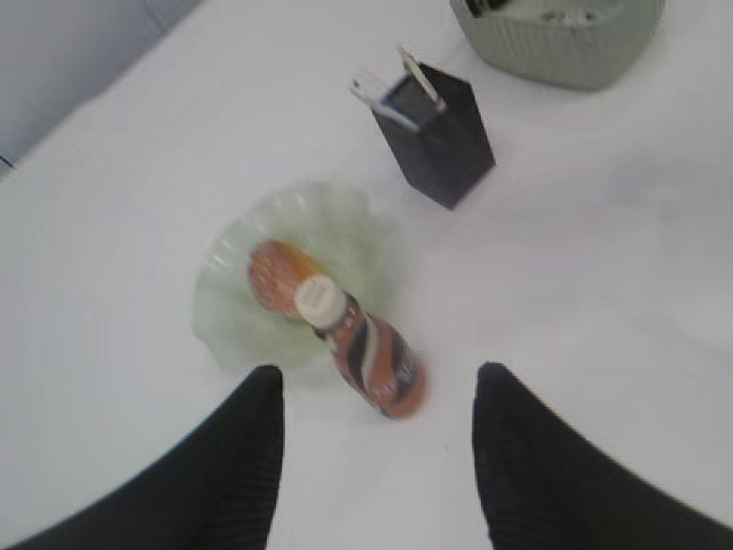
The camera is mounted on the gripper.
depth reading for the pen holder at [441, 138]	20.6 inches.
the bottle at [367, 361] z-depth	16.2 inches.
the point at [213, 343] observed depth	22.3 inches.
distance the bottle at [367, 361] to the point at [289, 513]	6.7 inches.
